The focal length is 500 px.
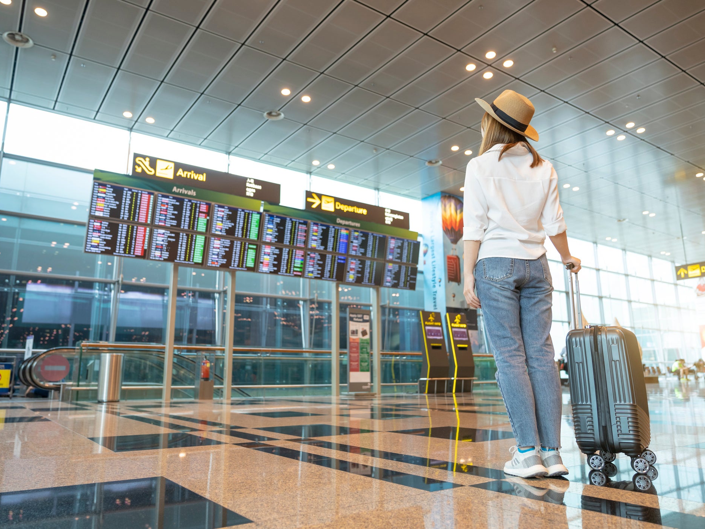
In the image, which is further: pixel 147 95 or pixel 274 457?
pixel 147 95

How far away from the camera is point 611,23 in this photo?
313 inches

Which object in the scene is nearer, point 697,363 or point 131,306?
point 131,306

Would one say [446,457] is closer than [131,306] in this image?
Yes

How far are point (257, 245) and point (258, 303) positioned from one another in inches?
206

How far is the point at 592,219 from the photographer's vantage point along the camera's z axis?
18.1 metres

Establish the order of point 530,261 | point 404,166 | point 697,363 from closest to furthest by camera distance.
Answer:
point 530,261
point 404,166
point 697,363

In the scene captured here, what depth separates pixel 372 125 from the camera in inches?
454

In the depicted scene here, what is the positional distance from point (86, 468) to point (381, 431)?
2017 mm

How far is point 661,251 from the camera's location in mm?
22925

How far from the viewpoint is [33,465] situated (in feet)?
7.12

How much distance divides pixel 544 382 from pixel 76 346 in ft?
29.4

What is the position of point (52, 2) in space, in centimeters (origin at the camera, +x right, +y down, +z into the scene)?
(-450, -392, 757)

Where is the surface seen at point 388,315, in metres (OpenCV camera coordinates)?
(1.18, 1.64, 16.27)

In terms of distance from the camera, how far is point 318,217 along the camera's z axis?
1016 cm

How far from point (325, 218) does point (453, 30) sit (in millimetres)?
4161

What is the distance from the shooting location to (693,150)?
41.3ft

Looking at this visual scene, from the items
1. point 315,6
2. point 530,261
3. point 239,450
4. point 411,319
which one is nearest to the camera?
point 530,261

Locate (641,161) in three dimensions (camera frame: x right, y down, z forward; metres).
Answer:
(7.61, -2.71, 13.18)

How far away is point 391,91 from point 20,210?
860cm

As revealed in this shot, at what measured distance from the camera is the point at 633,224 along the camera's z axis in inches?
739

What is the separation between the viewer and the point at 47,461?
7.45 ft

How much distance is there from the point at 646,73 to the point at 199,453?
403 inches
